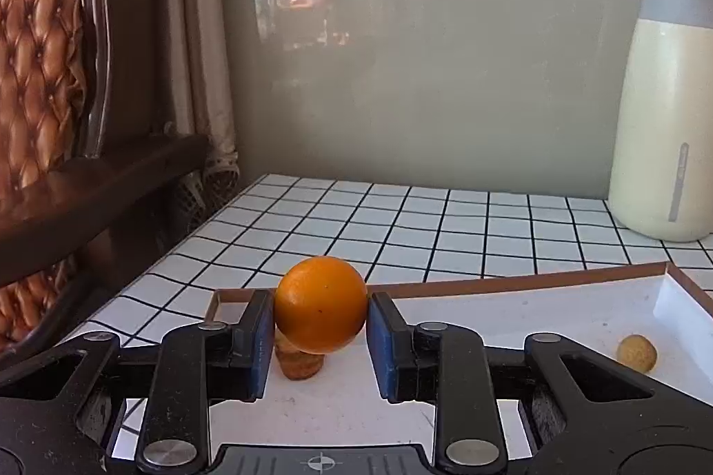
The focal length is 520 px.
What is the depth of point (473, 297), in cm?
33.2
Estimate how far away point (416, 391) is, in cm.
10.1
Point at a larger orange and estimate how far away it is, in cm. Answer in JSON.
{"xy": [320, 296], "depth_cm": 14.4}
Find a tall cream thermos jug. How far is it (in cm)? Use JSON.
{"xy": [676, 122], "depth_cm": 41.2}
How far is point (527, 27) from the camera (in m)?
0.569
